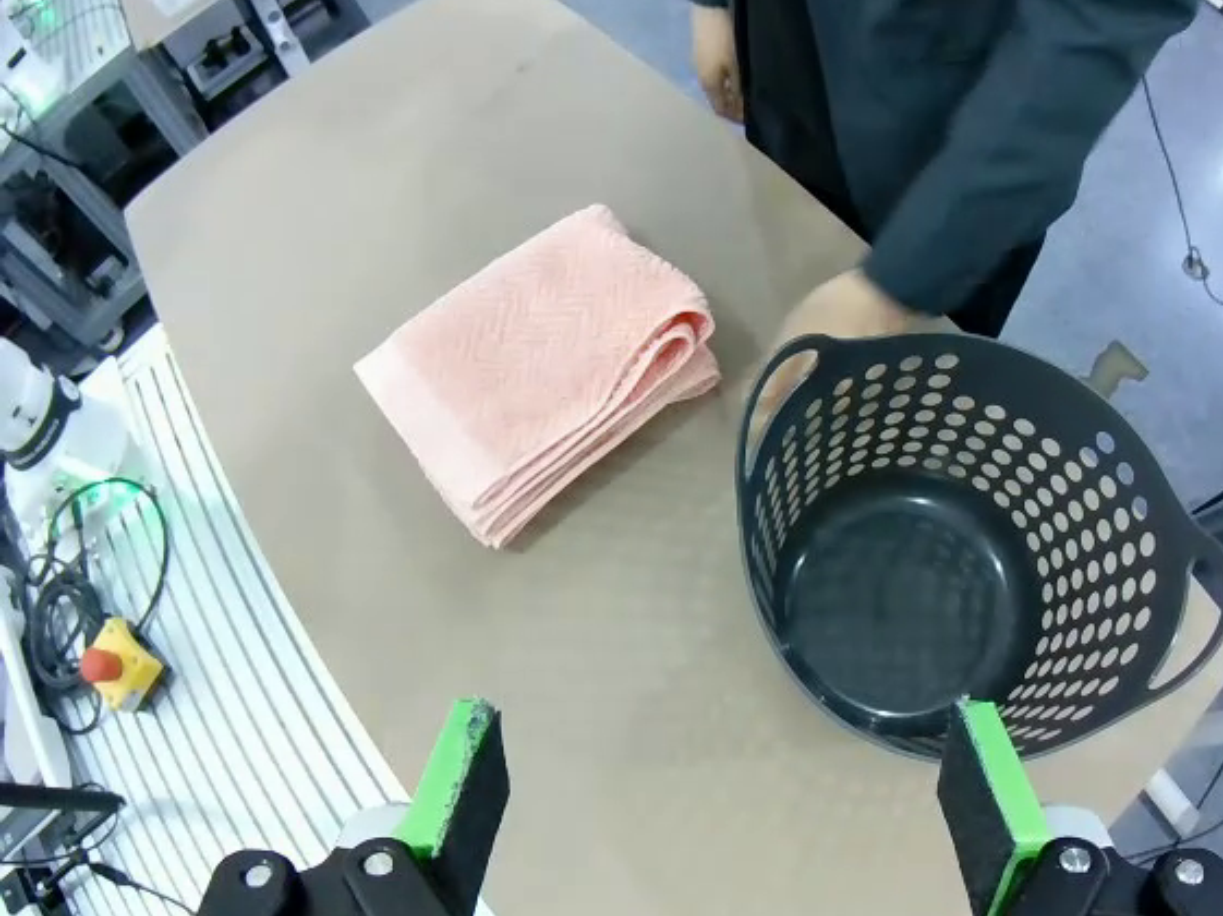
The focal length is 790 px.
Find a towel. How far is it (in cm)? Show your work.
Position in the image: (541, 367)
Edge pixels: (419, 461), (674, 267)
Apparent size = √((674 - 419)² + (461 - 267)²) = 320 px
True size ≈ 24.7 cm
Depth = focal length × true size / apparent size = 790 × 24.7 / 320 = 61.0 cm
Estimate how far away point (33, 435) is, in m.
0.674
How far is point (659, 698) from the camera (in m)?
0.569
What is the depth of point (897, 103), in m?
0.544
